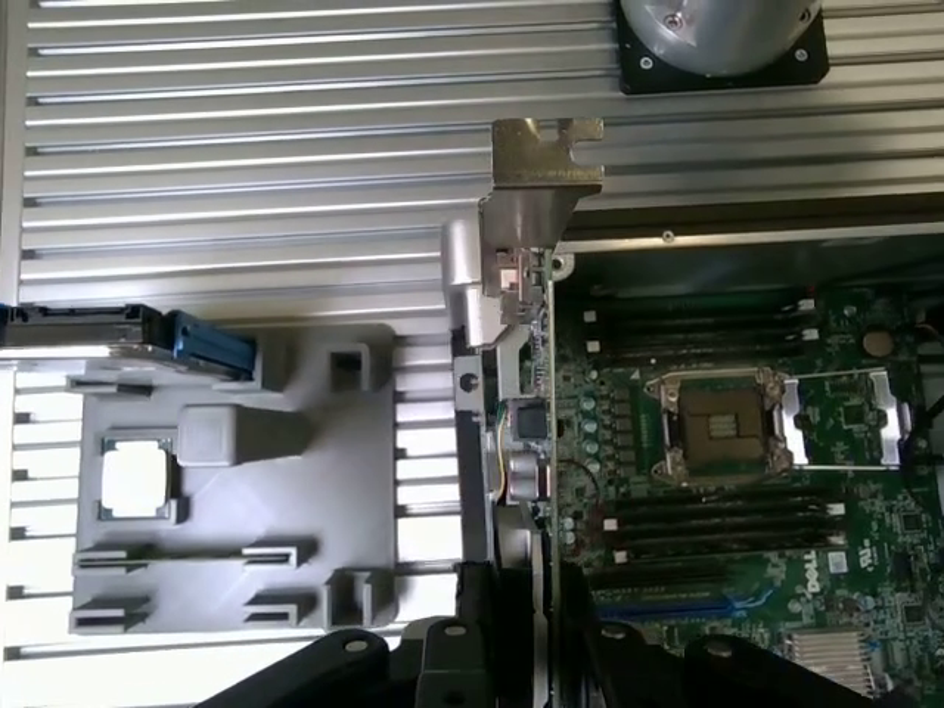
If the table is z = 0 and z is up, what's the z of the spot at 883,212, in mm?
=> 169mm
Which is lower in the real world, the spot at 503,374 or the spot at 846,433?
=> the spot at 846,433
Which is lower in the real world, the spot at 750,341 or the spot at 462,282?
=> the spot at 750,341
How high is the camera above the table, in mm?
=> 414mm
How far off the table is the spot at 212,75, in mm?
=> 0mm
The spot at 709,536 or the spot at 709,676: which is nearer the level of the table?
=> the spot at 709,536
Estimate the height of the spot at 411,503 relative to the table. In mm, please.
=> 0mm
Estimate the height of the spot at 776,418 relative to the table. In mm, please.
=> 24mm
